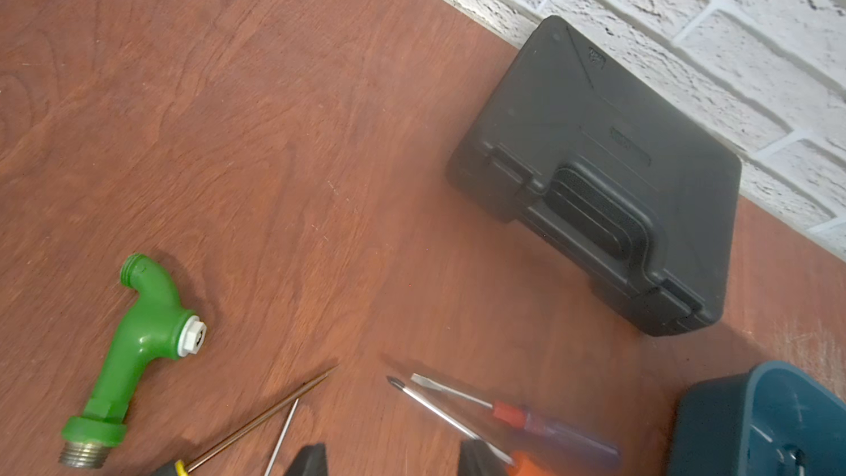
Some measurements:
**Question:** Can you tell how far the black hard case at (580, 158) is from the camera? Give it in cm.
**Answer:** 30.1

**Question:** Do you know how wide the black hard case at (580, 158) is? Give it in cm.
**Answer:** 22.8

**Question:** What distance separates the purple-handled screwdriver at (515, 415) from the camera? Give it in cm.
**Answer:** 28.0

